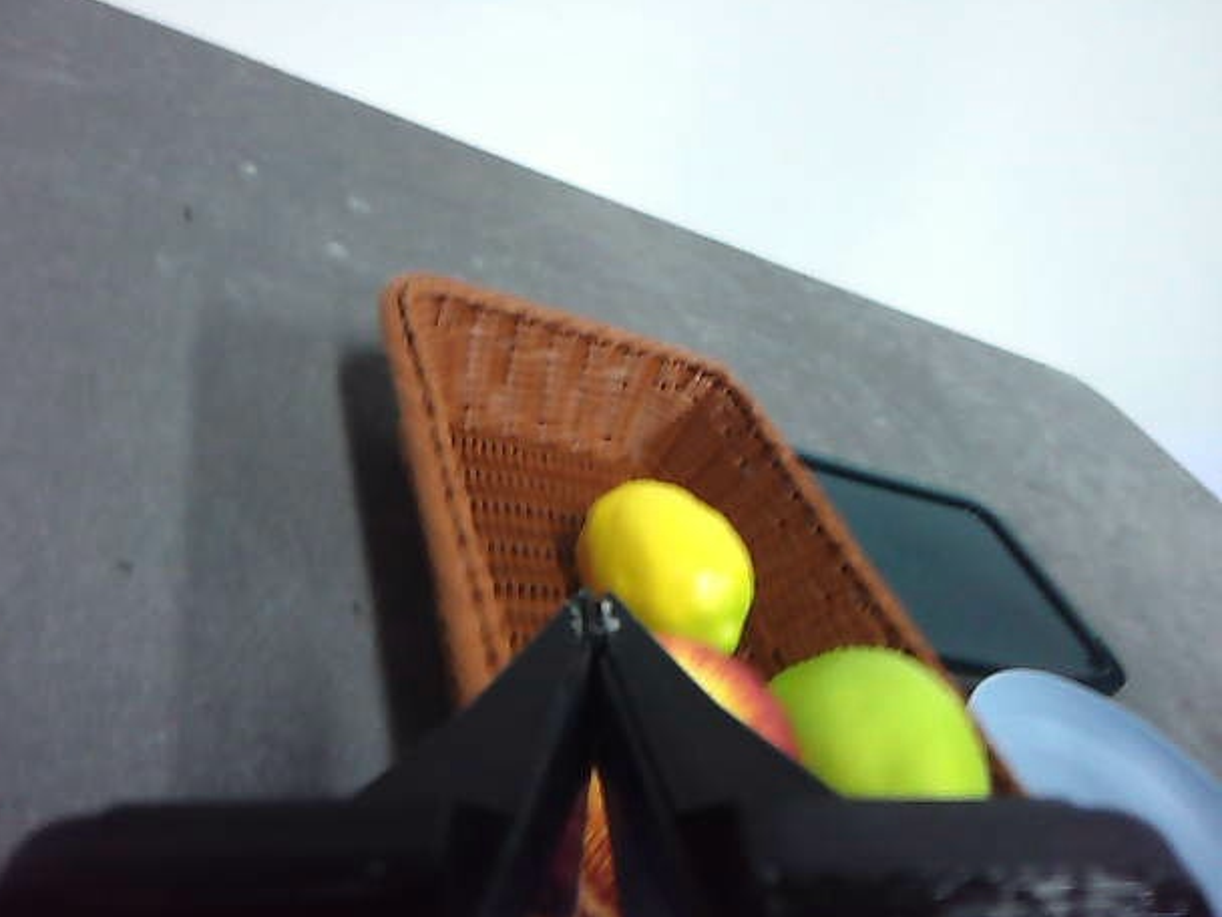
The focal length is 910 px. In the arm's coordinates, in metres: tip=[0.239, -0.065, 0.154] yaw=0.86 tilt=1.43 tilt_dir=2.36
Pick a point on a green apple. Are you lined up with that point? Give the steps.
Green apple: at (879, 726)
Going straight down, the gripper lands: below the picture
Offset right in the picture ≈ 0.127 m
Offset up in the picture ≈ 0.090 m
Picture right, in the arm's axes = (cos(yaw), sin(yaw)) = (cos(0.86), sin(0.86)) = (0.652, 0.758)
Picture up, in the arm's axes = (-sin(yaw), cos(yaw)) = (-0.758, 0.652)
Move = offset right × picture right + offset up × picture up = 0.127 × (0.652, 0.758) + 0.090 × (-0.758, 0.652) = (0.015, 0.155) m
Target = tip + move = (0.239, -0.065) + (0.015, 0.155) = (0.254, 0.090) m
Length of the move = √(0.015² + 0.155²) = 0.156 m
Lined up (within 0.02 m)? 0.156 ≥ 0.02, so no
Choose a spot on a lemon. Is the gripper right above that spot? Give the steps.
Lemon: at (670, 562)
Going straight down, the gripper lands: below the picture
Offset right in the picture ≈ 0.071 m
Offset up in the picture ≈ 0.154 m
Picture right, in the arm's axes = (cos(yaw), sin(yaw)) = (cos(0.86), sin(0.86)) = (0.652, 0.758)
Picture up, in the arm's axes = (-sin(yaw), cos(yaw)) = (-0.758, 0.652)
Move = offset right × picture right + offset up × picture up = 0.071 × (0.652, 0.758) + 0.154 × (-0.758, 0.652) = (-0.070, 0.154) m
Target = tip + move = (0.239, -0.065) + (-0.070, 0.154) = (0.169, 0.089) m
Length of the move = √((-0.070)² + 0.154²) = 0.169 m
Lined up (within 0.02 m)? 0.169 ≥ 0.02, so no
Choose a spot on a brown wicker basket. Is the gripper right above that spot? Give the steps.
Brown wicker basket: at (503, 437)
Going straight down, the gripper lands: below the picture
Offset right in the picture ≈ 0.016 m
Offset up in the picture ≈ 0.268 m
Picture right, in the arm's axes = (cos(yaw), sin(yaw)) = (cos(0.86), sin(0.86)) = (0.652, 0.758)
Picture up, in the arm's axes = (-sin(yaw), cos(yaw)) = (-0.758, 0.652)
Move = offset right × picture right + offset up × picture up = 0.016 × (0.652, 0.758) + 0.268 × (-0.758, 0.652) = (-0.193, 0.187) m
Target = tip + move = (0.239, -0.065) + (-0.193, 0.187) = (0.046, 0.122) m
Length of the move = √((-0.193)² + 0.187²) = 0.269 m
Lined up (within 0.02 m)? 0.269 ≥ 0.02, so no
